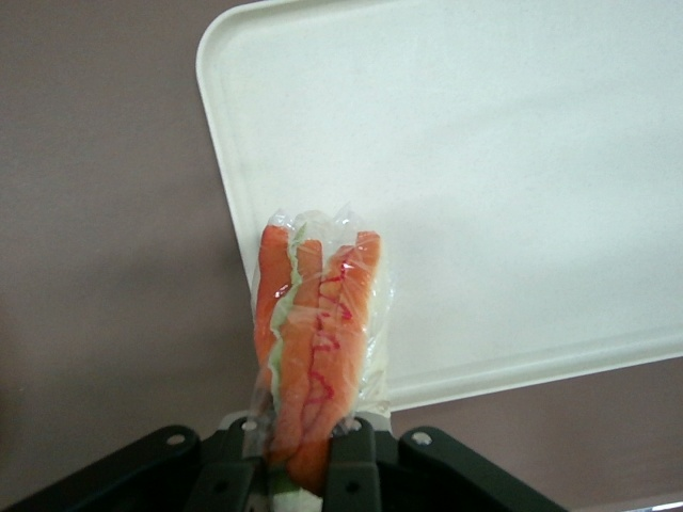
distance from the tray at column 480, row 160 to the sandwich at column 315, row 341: 19 cm.
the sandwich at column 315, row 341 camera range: 13 cm.
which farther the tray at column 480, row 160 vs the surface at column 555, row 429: The surface at column 555, row 429.
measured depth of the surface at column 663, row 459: 32 cm.
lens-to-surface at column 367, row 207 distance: 27 cm.
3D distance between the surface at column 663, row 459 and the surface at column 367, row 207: 30 cm.
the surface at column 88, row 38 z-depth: 24 cm.
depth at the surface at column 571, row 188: 27 cm.
